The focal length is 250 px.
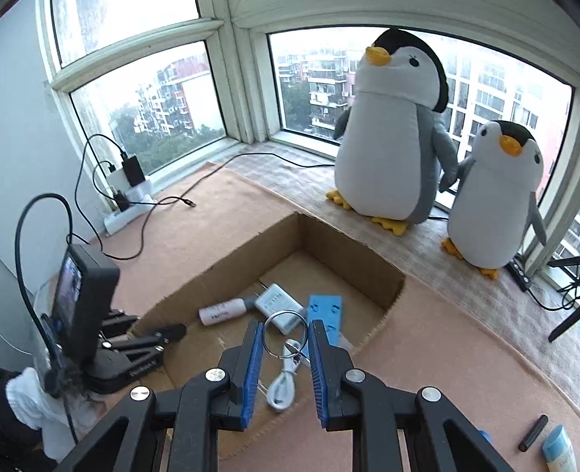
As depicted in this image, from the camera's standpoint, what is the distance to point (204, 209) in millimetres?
464

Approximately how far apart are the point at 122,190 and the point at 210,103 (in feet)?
1.083

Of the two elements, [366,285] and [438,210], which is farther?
[438,210]

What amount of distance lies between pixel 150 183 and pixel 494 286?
696mm

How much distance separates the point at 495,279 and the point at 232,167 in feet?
1.922

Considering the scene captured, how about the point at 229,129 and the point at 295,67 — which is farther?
the point at 229,129

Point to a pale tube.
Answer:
[560, 460]

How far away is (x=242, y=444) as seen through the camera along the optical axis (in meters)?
0.175

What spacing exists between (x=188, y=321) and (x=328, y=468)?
0.230 meters

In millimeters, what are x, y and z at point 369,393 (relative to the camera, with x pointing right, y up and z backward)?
(25, -47, -63)

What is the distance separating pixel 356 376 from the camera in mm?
71

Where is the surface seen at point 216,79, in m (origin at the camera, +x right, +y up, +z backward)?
(-0.192, 0.425, -0.558)

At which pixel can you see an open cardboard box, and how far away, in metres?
(349,244), 0.280 metres

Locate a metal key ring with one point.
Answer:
(280, 312)

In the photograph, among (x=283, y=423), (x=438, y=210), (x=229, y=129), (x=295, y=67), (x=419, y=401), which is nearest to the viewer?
(x=419, y=401)

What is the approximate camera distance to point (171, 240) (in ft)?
1.353

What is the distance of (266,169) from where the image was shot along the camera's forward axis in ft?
1.826

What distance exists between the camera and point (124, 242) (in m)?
0.429

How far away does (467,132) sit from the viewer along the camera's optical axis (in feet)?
1.056

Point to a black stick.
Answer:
(533, 433)

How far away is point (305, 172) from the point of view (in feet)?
1.734

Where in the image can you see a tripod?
[577,314]
